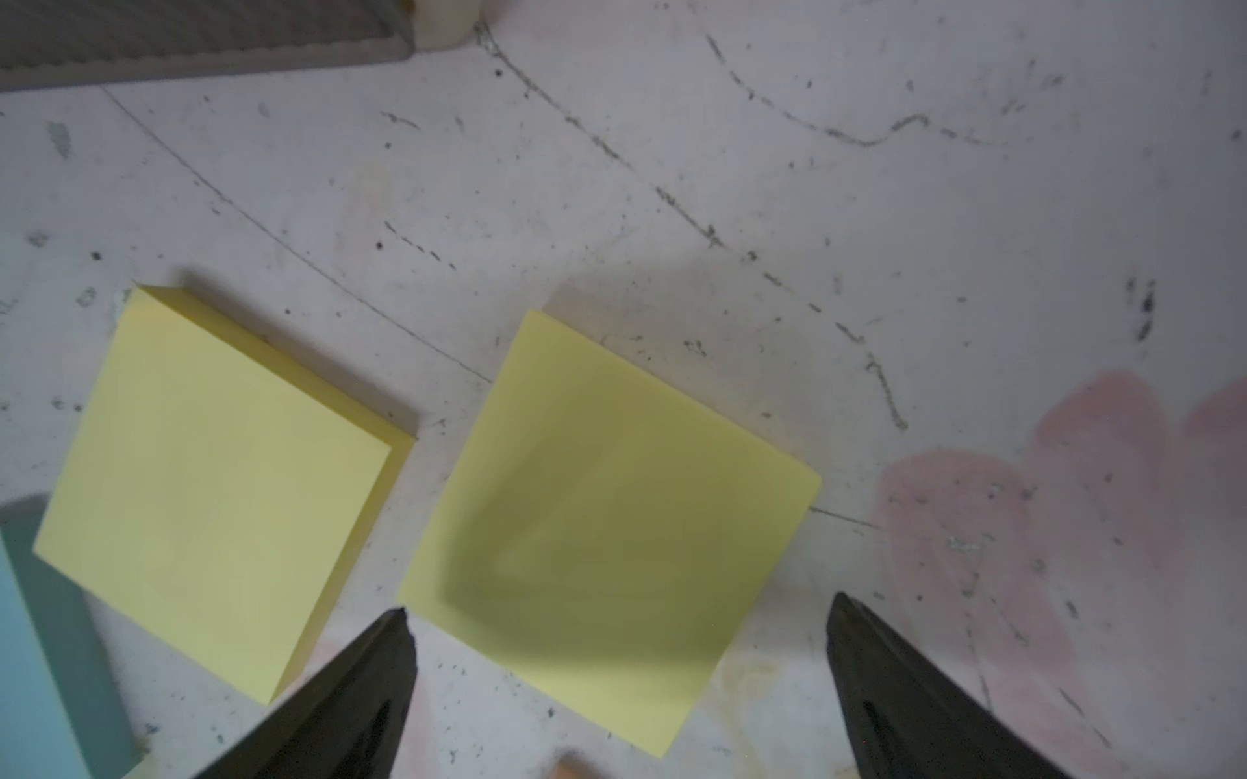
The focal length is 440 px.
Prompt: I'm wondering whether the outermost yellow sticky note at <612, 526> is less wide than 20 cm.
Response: Yes.

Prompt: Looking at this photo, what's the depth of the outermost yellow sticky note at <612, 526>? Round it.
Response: 0.10 m.

